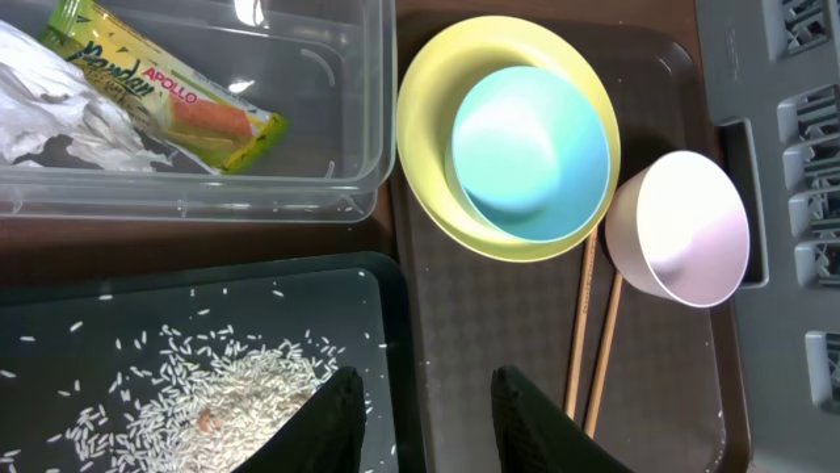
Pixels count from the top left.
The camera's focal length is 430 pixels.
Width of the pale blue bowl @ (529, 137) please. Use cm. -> About 11.2 cm across.
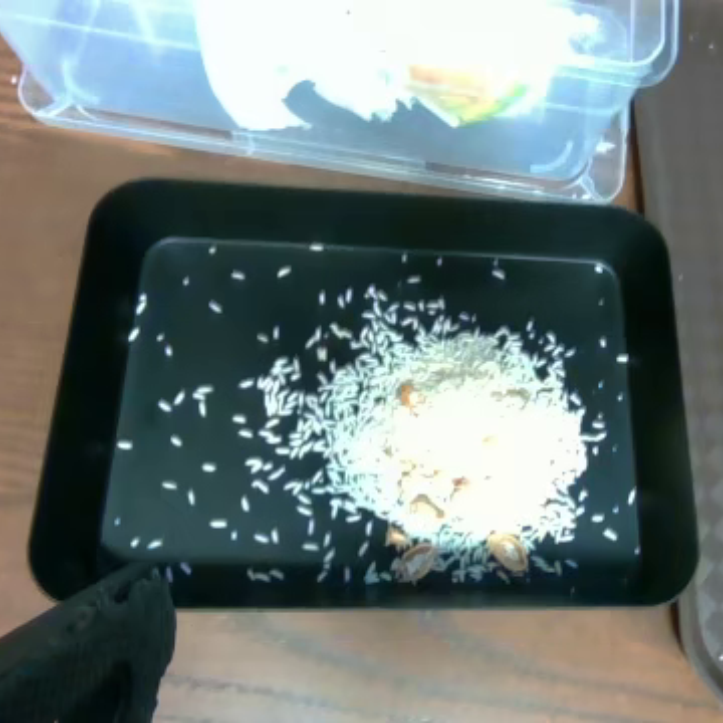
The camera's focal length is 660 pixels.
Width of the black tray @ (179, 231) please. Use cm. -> About 19.2 cm across.
